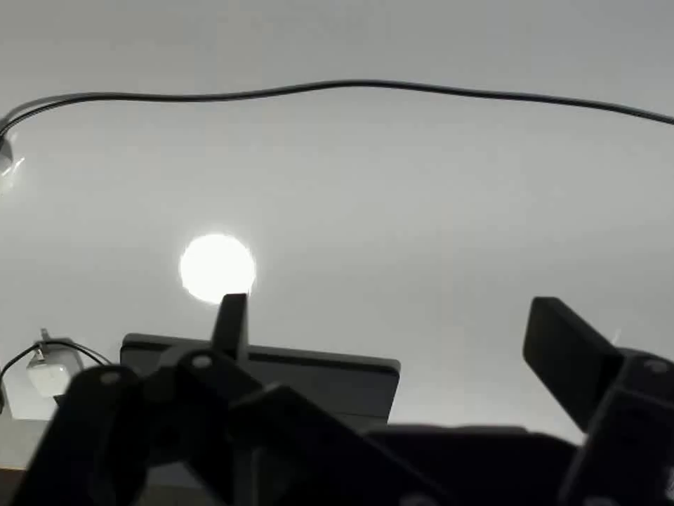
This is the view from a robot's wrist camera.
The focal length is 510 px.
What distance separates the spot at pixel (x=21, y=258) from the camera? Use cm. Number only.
48.8

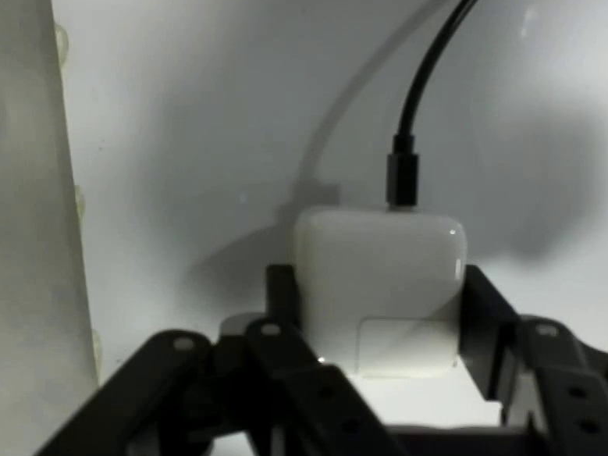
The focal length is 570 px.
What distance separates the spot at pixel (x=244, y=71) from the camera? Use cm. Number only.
18.0

